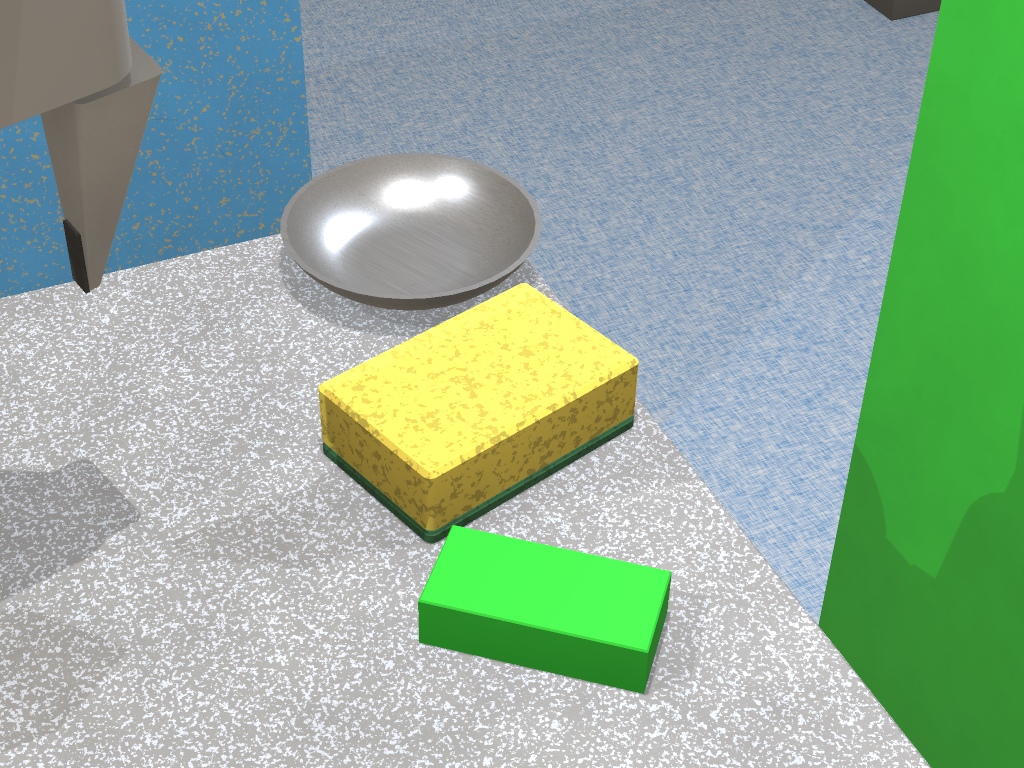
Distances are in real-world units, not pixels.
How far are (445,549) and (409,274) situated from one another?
8.12 inches

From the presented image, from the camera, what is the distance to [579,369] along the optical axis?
681 millimetres

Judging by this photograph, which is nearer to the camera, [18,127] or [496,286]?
[496,286]

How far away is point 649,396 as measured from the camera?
81.64 inches

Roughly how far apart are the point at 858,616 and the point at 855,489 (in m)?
0.105

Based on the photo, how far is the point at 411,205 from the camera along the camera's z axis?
827mm

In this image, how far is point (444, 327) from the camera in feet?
2.302

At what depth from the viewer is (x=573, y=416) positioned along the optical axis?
2.213 feet

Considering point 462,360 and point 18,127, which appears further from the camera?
point 18,127

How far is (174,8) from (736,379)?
3.847 ft

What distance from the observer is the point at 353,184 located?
2.695 feet

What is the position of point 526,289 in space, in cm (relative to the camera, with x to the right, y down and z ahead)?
(0.6, -4.2, 72.4)

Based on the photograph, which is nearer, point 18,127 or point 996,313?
point 996,313

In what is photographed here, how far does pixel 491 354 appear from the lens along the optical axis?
2.257 feet

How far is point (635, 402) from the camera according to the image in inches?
28.50

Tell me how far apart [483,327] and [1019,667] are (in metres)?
0.506

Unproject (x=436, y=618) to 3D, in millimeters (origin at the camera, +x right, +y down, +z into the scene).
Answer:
(-28, 86, 602)
